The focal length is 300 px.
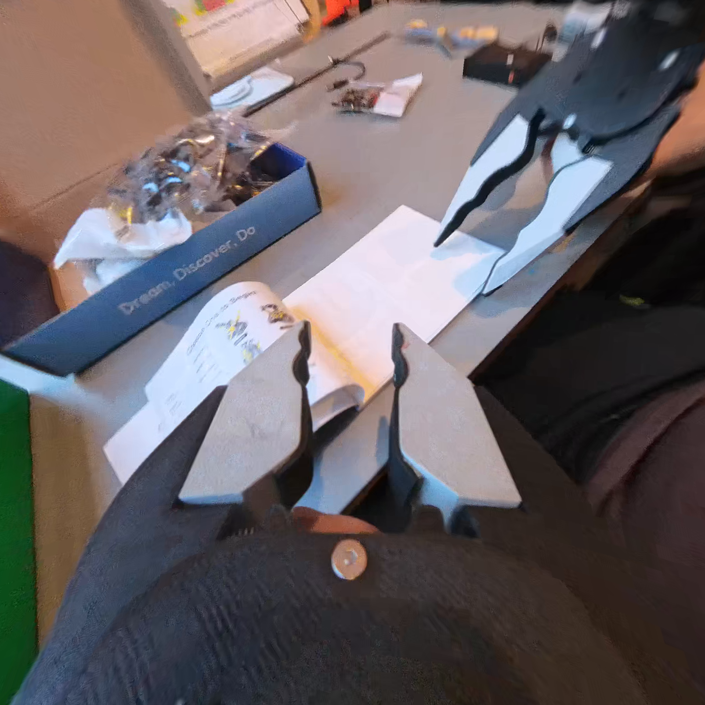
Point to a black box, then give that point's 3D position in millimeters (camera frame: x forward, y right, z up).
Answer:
[503,65], at (408, 208, 396)

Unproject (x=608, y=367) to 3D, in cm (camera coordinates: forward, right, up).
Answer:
(28.2, 24.4, -1.4)

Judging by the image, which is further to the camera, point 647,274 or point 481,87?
point 647,274

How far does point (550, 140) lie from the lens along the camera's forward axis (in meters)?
0.23

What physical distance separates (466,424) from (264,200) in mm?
305

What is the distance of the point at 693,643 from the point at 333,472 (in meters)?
0.20

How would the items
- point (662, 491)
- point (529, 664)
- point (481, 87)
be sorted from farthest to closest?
point (481, 87)
point (662, 491)
point (529, 664)

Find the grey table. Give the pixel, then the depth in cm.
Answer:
[381,160], 38.5 cm

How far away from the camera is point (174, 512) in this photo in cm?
6.0

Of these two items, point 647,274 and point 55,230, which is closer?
point 55,230

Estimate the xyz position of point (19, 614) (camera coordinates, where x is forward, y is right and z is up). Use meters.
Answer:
(0.183, -0.206, -0.162)

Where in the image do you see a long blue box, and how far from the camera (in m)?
[213, 267], 0.310 m

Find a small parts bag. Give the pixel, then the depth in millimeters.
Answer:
(358, 99), 465 millimeters

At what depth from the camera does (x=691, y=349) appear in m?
0.27

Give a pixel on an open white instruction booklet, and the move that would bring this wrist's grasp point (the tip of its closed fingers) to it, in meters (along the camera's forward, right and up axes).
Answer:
(381, 274), offset (0.129, 0.028, 0.059)

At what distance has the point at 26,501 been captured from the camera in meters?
0.23

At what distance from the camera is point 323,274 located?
0.974ft

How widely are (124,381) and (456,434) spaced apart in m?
0.31

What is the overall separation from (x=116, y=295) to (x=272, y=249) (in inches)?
6.04

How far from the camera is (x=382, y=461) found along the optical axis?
201 millimetres

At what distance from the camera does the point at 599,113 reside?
6.94 inches

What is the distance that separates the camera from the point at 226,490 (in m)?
0.06
